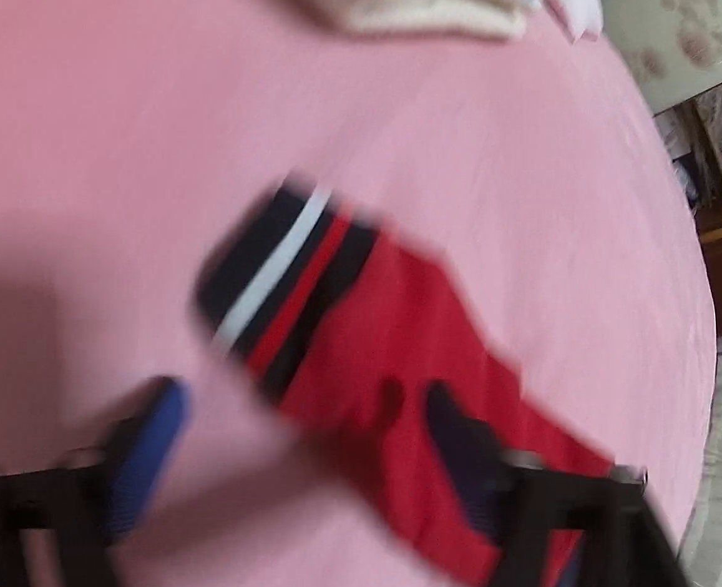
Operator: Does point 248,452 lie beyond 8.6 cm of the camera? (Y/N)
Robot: Y
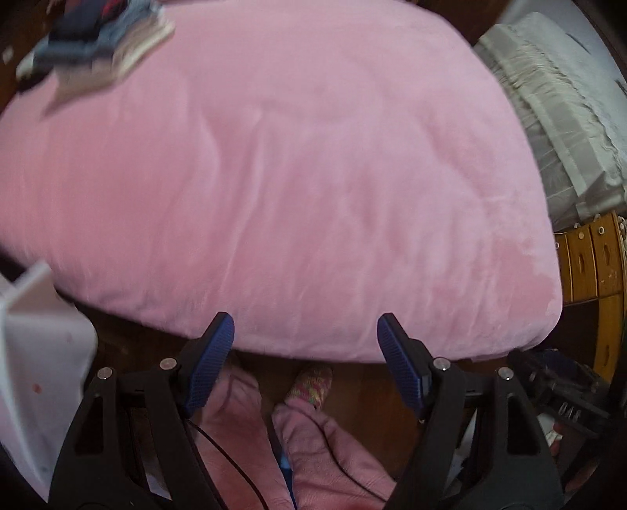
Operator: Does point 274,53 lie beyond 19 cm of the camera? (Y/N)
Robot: Y
